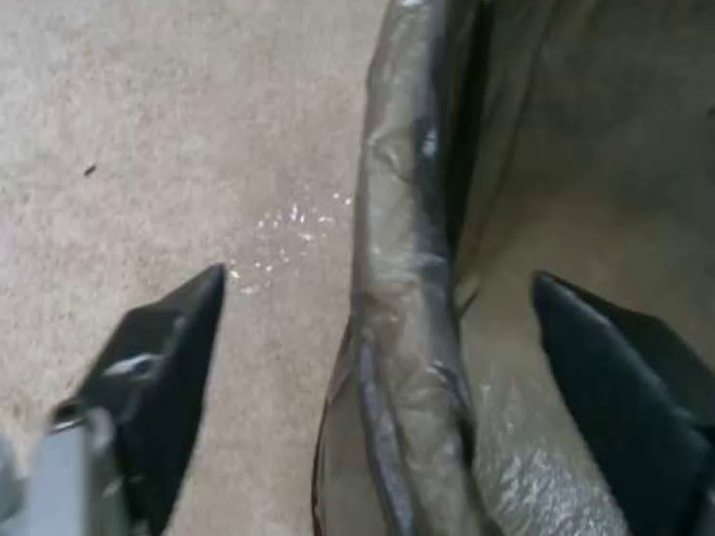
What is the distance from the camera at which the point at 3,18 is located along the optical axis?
0.38 metres

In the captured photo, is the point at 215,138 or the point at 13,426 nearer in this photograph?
the point at 13,426

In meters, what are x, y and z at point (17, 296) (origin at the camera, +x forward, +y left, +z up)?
(0.295, 0.227, -0.014)

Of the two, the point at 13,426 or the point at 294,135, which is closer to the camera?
the point at 13,426

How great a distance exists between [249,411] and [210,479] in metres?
0.04

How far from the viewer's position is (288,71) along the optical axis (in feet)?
1.34

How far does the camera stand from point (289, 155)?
375 mm

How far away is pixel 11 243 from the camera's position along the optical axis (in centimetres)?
30.8

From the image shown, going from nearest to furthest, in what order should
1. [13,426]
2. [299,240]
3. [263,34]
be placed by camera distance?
1. [13,426]
2. [299,240]
3. [263,34]

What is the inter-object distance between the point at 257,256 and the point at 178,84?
140mm

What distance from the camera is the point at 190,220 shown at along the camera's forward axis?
337mm

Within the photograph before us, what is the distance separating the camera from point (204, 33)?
0.41 metres

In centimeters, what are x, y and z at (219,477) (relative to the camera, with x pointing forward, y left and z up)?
(27.2, 8.3, -9.5)

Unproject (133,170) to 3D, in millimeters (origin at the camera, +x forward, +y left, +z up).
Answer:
(345, 169, 55)

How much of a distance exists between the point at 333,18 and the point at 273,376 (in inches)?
10.42

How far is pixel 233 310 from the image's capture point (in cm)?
31.9

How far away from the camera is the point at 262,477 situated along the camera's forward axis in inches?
10.90

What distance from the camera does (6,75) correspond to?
1.185ft

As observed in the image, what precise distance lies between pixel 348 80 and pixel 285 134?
7.3cm

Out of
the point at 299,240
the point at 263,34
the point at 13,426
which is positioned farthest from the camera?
the point at 263,34

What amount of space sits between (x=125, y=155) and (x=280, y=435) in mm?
202

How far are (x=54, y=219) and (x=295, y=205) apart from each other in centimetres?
17.3
